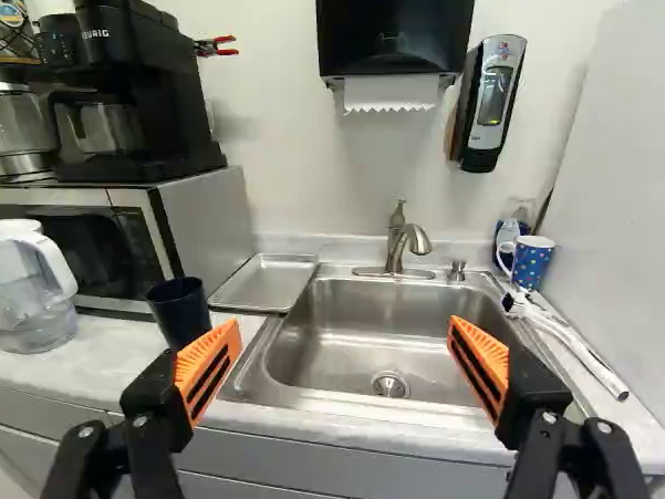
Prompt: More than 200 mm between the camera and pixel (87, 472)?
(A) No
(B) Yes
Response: A

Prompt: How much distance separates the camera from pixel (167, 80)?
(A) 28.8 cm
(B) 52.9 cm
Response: B

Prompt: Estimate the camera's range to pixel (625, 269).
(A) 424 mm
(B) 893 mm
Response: A

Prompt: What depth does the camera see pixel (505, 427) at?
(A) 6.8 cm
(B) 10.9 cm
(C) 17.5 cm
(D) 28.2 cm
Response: B

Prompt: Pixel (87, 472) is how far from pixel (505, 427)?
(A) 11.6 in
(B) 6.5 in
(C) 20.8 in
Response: B

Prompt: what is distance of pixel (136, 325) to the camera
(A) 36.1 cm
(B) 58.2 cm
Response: B

